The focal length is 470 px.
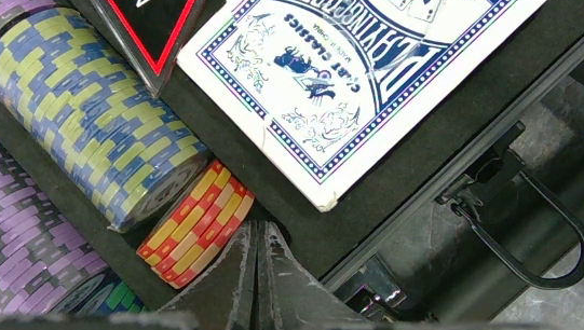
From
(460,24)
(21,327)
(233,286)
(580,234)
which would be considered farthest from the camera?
(580,234)

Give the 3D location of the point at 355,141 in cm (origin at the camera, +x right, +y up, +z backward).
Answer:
(1.8, 0.7, -13.6)

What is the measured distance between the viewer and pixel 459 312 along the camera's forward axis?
0.557 feet

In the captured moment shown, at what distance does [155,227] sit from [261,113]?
48mm

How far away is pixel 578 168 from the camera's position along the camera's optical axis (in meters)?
0.17

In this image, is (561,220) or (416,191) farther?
(561,220)

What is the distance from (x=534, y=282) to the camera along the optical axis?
0.533 ft

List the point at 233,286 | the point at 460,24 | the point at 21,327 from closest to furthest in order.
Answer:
the point at 21,327 → the point at 233,286 → the point at 460,24

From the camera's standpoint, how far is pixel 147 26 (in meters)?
0.14

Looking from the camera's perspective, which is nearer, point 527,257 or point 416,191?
point 416,191

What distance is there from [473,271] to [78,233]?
0.14m

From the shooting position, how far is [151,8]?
13.8 centimetres

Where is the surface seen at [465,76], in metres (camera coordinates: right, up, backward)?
(0.049, 0.025, -0.135)

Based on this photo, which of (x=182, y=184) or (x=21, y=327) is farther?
(x=182, y=184)

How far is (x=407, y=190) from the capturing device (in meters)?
0.14

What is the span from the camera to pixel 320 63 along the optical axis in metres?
0.14

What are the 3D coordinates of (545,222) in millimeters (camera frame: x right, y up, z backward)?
(88, -20, -167)

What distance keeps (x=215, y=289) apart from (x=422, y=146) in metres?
0.08

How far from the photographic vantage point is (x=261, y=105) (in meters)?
0.14

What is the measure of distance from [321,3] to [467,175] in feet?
0.22

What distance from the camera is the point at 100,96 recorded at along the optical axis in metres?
0.14

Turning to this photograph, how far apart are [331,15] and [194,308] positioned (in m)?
0.09

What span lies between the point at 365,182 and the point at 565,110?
0.10 metres
